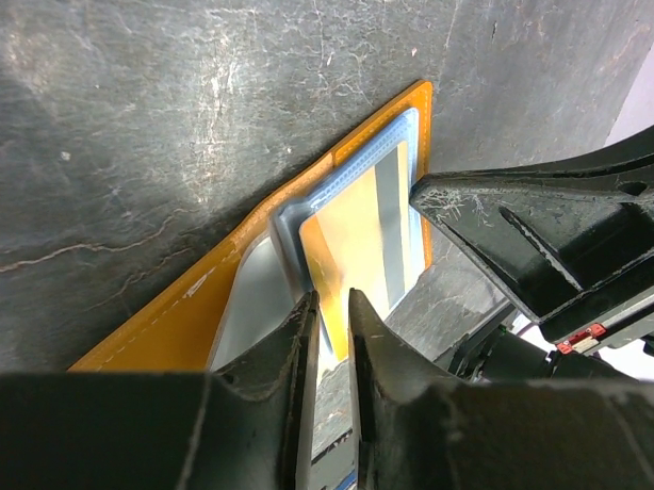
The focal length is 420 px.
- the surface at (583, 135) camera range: 44.2 cm.
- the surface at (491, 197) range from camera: 16.4 cm.
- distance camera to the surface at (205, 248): 11.3 cm.
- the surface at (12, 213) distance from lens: 7.6 cm.
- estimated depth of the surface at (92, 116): 7.9 cm.
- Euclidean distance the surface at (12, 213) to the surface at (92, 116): 2.3 cm.
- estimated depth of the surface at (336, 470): 28.0 cm.
